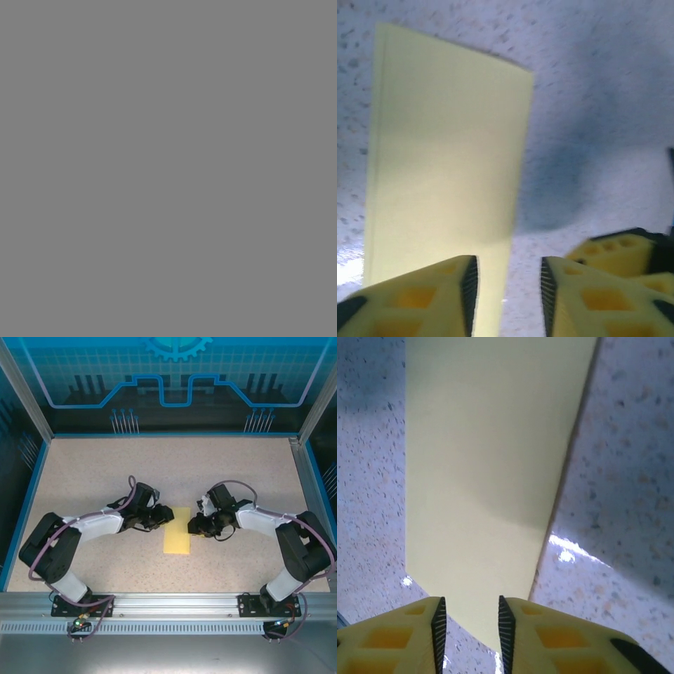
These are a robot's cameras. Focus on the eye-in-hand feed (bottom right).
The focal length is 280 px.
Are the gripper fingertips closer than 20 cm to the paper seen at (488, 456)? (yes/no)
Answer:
yes
